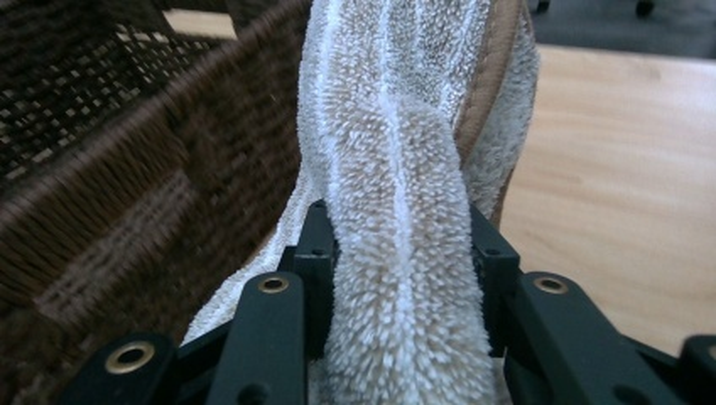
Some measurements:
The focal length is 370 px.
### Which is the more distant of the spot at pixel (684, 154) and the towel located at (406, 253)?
The spot at pixel (684, 154) sits farther back.

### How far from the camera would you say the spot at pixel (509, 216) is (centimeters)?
Looks like 23.5 cm.

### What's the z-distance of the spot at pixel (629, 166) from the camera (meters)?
The depth is 0.251 m.

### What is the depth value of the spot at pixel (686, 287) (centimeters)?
About 19.1 cm.

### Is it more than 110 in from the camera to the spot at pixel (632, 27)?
No

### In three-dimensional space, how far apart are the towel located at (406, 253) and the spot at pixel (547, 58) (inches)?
Somewhere around 14.3 in.

